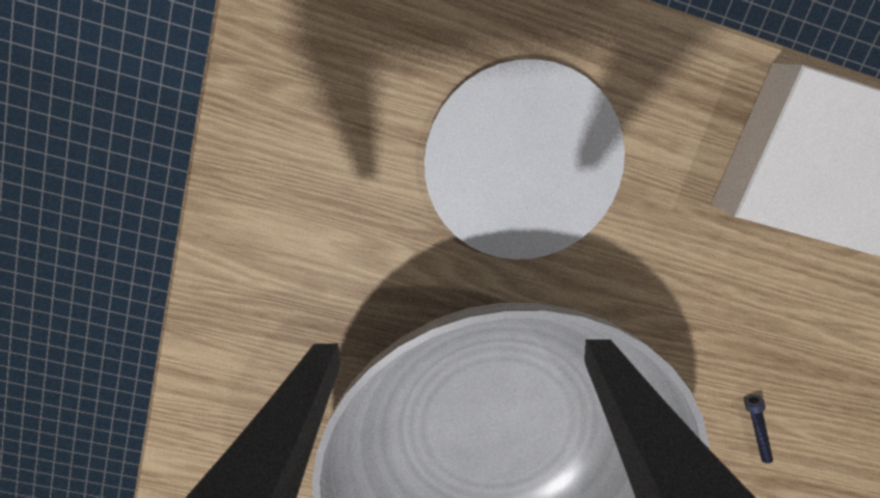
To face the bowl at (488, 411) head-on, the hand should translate 1.5 centimetres to the right and 8.4 centimetres down.
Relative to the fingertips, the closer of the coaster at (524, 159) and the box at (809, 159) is the coaster.
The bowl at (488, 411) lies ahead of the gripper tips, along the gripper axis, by 9.1 centimetres.
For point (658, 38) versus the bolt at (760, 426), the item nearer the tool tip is point (658, 38).
